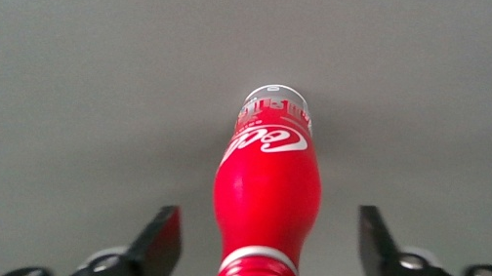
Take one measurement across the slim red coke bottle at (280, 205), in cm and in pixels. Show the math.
True size ≈ 4.6 cm
Edges: (214, 202), (318, 207)
Size in the image = sqrt((318 - 214)^2 + (207 - 202)^2) = 104 px
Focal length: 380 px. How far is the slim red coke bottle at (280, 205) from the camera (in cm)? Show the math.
Depth = focal length * true size / size in the image = 380 * 4.6 / 104 = 16.8 cm
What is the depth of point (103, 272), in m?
0.100
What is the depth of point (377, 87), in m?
0.282
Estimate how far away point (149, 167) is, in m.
0.294
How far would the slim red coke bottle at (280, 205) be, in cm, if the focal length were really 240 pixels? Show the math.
Depth = focal length * true size / size in the image = 240 * 4.6 / 104 = 10.6 cm
